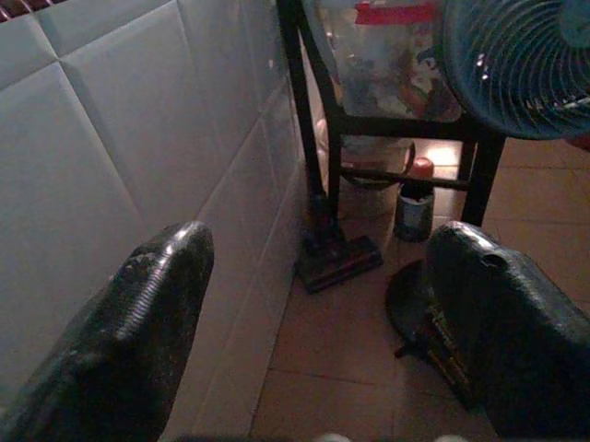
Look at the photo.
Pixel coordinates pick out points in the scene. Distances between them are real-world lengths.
Pixel column 99, row 120 and pixel column 175, row 158 are 11 cm apart.
Measured from the camera, pixel column 309, row 159 is 84 cm away.
The real-world distance between pixel column 472, row 411 and pixel column 57, row 55 is approximately 82 cm.
